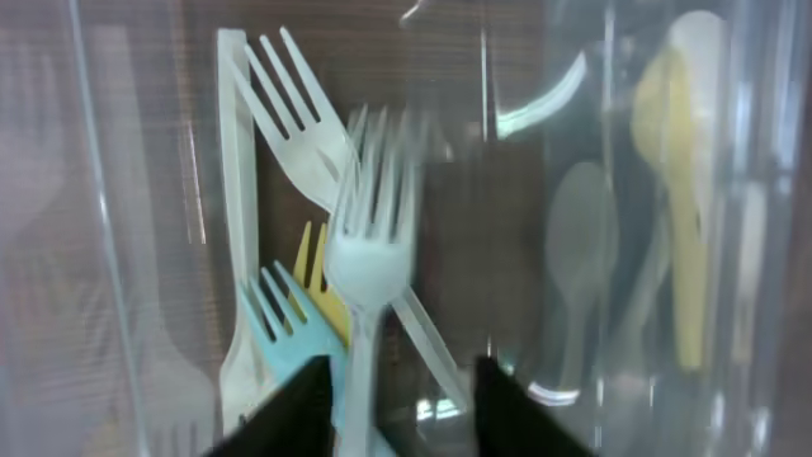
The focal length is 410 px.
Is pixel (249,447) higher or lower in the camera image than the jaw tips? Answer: Lower
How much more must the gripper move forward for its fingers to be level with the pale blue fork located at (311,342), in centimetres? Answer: Around 4.5 centimetres
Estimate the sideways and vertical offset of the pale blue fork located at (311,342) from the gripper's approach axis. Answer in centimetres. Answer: 3.3 centimetres to the left / 3.0 centimetres down
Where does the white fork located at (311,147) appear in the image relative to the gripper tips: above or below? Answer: Above
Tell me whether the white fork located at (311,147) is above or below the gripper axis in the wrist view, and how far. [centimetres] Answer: 3.2 centimetres up
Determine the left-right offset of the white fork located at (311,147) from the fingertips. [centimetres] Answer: 3.5 centimetres to the left
